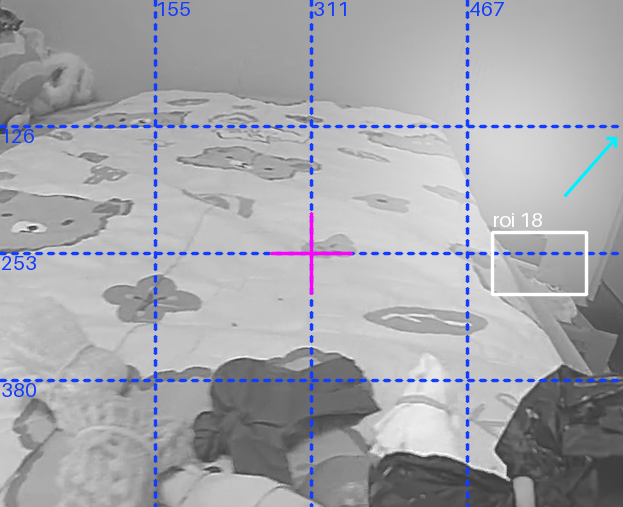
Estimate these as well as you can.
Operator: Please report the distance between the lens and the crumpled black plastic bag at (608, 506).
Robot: The distance between the camera and the crumpled black plastic bag at (608, 506) comes out to 10.2 cm.
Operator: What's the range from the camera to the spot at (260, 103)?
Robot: The spot at (260, 103) appears at a camera distance of 155.6 cm.
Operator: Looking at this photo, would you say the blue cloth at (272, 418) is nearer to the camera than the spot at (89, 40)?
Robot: Yes.
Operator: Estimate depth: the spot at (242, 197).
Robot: The scene depth at the spot at (242, 197) is 76.0 cm.
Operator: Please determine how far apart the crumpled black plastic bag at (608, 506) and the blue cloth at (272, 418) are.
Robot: A string stretched from the crumpled black plastic bag at (608, 506) to the blue cloth at (272, 418) would measure 22.8 cm.
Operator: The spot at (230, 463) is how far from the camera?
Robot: The distance from the camera to the spot at (230, 463) is 29.9 cm.
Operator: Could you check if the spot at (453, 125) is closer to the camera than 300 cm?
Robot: Yes.
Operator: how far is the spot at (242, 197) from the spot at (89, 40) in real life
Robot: In the real scene, the spot at (89, 40) and the spot at (242, 197) are separated by 121.8 cm, point to point.
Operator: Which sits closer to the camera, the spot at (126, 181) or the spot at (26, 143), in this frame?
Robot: Comparing how far the spot at (126, 181) and the spot at (26, 143) are from the camera, the nearer is the spot at (126, 181).
